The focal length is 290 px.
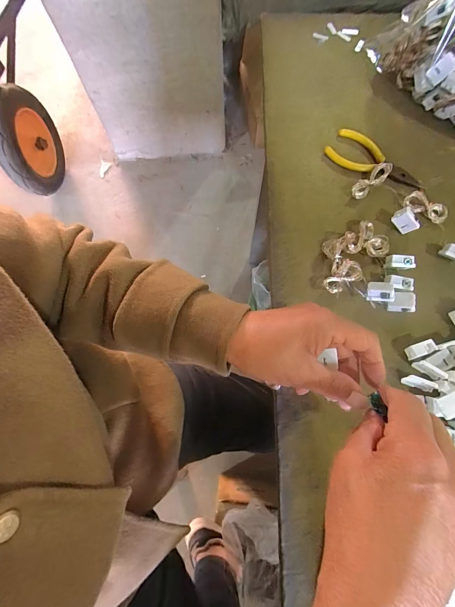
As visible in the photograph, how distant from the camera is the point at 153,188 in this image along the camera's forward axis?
45.87 inches

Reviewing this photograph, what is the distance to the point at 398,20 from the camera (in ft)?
1.233

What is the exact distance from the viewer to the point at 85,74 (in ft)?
2.830

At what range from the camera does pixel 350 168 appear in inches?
14.41

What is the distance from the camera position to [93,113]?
119.9cm

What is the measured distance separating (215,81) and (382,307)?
0.940m

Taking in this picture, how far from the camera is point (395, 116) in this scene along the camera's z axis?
387mm

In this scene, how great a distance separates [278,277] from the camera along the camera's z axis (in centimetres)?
33.1

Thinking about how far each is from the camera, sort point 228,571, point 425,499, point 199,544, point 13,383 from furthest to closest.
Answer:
point 199,544 > point 228,571 > point 13,383 > point 425,499

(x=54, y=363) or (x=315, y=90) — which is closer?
(x=54, y=363)

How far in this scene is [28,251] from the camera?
0.737 ft

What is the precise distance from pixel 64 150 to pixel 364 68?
1.156 metres

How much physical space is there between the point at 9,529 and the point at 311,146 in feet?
1.480

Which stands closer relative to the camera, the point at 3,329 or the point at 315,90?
the point at 3,329

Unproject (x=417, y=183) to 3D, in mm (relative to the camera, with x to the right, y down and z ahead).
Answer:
(230, -145, 355)

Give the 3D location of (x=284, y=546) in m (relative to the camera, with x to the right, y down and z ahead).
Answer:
(0.052, 0.222, 0.267)

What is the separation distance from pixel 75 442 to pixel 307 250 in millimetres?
289

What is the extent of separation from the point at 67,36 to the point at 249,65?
63.7 cm

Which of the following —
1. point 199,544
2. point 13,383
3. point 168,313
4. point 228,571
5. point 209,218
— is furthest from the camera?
point 209,218

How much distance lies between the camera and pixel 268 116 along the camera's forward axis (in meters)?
0.383

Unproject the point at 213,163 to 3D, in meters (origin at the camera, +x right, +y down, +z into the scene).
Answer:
(-0.058, -0.564, 1.184)

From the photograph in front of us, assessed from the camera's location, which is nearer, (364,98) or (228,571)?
(364,98)

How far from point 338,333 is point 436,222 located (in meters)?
0.235
